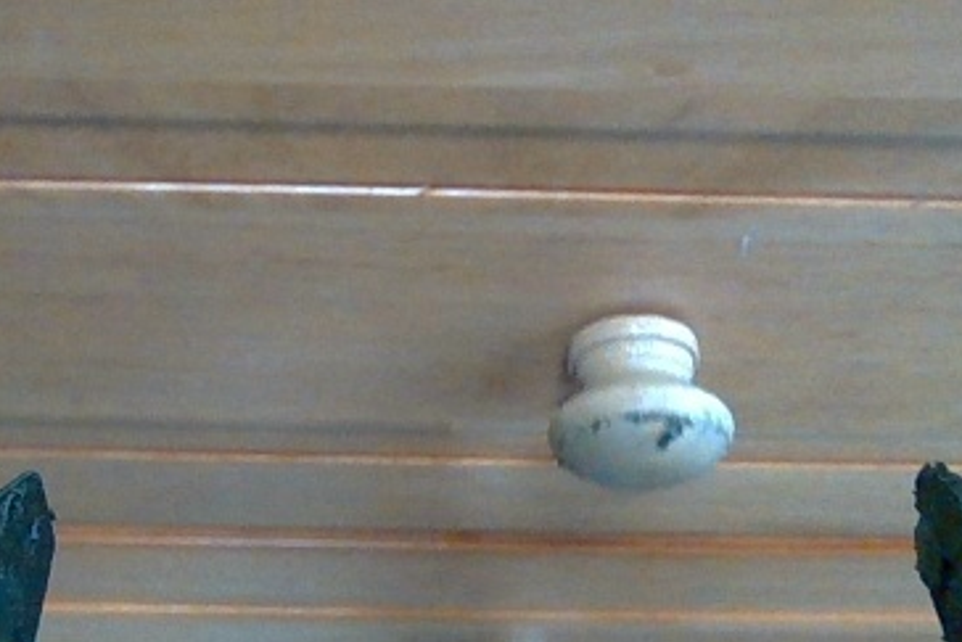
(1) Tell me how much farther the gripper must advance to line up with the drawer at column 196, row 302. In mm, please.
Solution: 46 mm from the fingertips.
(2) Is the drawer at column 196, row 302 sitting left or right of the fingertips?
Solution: The answer is left.
